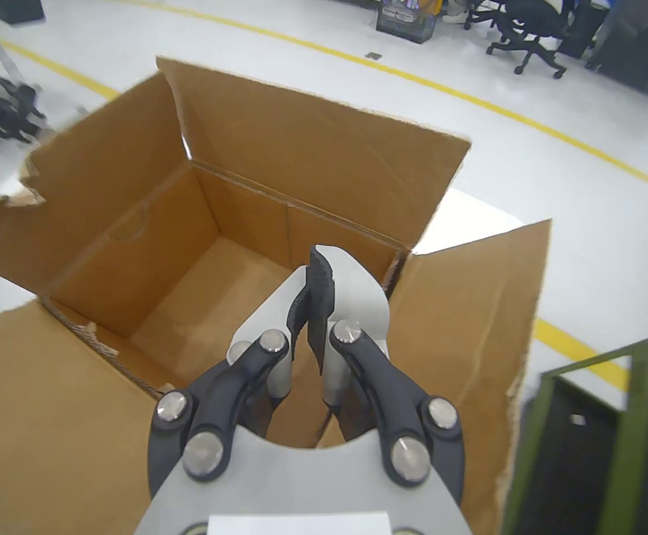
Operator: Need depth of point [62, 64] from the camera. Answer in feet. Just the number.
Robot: 7.4
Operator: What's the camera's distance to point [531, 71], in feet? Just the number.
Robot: 7.8
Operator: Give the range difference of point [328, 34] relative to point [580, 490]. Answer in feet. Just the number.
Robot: 6.0
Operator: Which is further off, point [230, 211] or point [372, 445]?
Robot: point [230, 211]
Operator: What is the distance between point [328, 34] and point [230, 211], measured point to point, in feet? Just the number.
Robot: 10.1
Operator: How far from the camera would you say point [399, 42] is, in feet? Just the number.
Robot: 8.4
